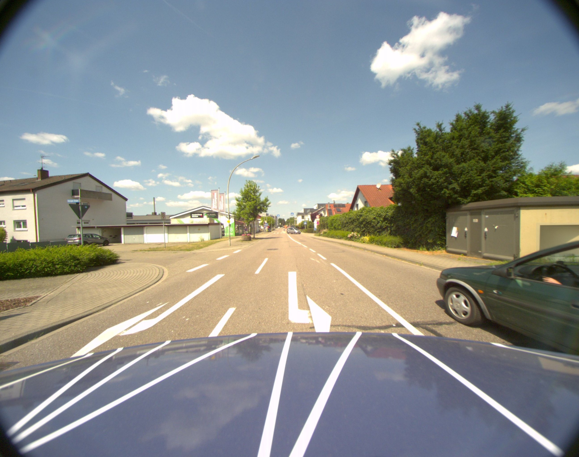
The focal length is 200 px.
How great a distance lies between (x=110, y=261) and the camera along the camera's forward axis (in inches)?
389

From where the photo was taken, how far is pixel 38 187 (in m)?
26.1

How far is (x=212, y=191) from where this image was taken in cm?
2845

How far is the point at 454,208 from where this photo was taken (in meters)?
9.10

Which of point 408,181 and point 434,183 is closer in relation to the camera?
point 434,183

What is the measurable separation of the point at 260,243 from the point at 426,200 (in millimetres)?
15697

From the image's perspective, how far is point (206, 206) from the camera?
40515 millimetres

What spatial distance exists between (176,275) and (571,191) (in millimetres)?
15481

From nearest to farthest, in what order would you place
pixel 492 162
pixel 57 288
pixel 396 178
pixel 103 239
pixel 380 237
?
pixel 57 288 → pixel 492 162 → pixel 396 178 → pixel 380 237 → pixel 103 239

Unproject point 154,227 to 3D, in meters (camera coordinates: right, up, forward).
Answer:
(-17.77, 0.42, 26.42)

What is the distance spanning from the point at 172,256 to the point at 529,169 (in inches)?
760

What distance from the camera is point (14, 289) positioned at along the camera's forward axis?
6.30 meters

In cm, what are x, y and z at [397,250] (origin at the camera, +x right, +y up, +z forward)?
(655, -117, 1246)

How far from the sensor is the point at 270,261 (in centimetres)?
1006

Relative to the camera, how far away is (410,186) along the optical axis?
32.3ft

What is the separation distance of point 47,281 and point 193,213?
35.3 m

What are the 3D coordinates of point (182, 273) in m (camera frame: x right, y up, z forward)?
(-4.37, -1.72, 8.24)

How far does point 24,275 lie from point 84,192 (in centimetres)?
3076

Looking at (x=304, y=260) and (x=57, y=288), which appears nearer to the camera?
(x=57, y=288)

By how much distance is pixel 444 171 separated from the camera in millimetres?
8575

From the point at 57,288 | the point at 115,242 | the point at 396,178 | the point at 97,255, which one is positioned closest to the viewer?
the point at 57,288

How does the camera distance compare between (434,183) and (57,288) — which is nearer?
(57,288)

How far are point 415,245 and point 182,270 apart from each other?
40.4ft
